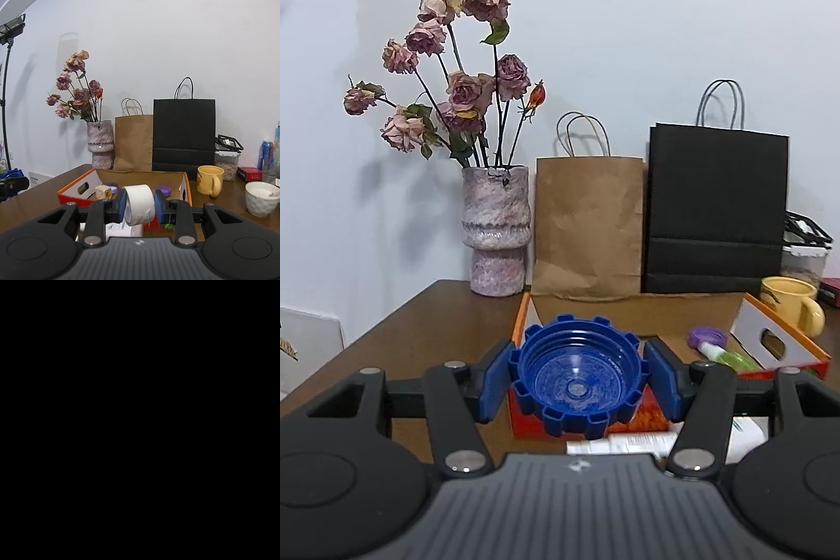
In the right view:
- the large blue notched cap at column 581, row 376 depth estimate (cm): 14.0
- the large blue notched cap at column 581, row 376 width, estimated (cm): 4.7
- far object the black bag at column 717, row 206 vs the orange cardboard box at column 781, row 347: black bag
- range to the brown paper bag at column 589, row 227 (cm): 70.6
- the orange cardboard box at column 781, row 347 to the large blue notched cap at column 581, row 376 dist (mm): 392
